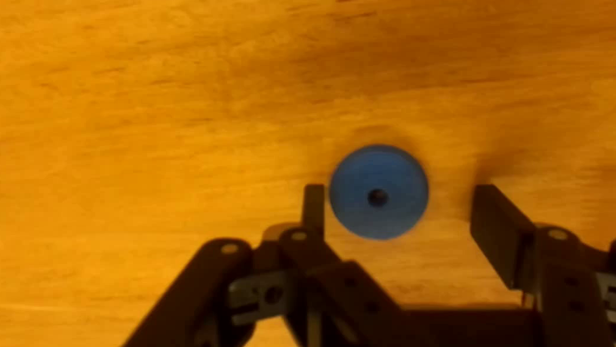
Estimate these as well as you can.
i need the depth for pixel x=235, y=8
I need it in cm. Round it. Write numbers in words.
Sixteen centimetres
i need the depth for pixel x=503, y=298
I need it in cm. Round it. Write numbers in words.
Eighteen centimetres
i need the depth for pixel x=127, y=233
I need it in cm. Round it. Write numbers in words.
Twenty centimetres
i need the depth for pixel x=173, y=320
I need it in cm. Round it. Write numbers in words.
Nine centimetres
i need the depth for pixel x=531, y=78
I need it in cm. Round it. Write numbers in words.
Fifteen centimetres
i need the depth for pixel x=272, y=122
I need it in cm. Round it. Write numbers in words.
Seventeen centimetres
